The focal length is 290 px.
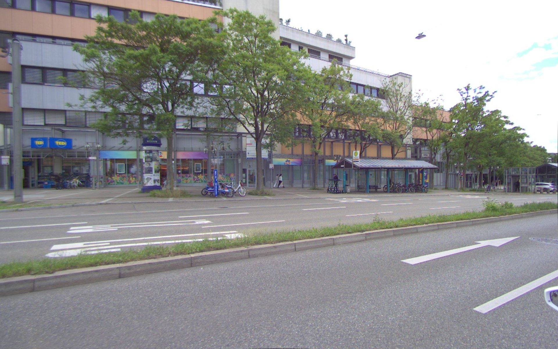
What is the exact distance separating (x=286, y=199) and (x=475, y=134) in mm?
31504

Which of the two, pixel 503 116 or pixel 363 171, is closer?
pixel 363 171

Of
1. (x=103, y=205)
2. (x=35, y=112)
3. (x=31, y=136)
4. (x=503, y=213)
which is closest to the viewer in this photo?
(x=503, y=213)

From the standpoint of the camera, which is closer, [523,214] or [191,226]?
[191,226]

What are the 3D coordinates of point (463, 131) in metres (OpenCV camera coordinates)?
(23.60, -5.58, 37.06)

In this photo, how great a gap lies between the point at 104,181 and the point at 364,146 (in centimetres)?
3381

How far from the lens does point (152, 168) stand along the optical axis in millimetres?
21810

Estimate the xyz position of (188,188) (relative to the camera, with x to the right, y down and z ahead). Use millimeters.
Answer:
(-8071, 971, 24962)

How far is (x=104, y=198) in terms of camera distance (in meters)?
15.7

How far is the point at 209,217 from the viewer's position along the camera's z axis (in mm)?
10534

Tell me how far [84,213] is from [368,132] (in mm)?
25644

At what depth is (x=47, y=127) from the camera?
27.0 m

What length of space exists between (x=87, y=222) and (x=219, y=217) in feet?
13.7

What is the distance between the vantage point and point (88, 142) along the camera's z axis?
28.2 meters

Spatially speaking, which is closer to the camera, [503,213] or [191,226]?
[191,226]

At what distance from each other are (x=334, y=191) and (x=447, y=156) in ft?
100

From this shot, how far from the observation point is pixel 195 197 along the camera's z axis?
697 inches

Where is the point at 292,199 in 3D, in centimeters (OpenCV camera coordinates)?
(77, 150, 1957)

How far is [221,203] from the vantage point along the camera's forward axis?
53.9 feet

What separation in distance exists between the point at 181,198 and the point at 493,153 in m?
43.5

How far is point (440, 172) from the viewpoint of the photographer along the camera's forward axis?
53.1 metres

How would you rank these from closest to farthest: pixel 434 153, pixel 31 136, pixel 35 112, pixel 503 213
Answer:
pixel 503 213
pixel 31 136
pixel 35 112
pixel 434 153

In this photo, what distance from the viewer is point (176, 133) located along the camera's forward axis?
3077 centimetres
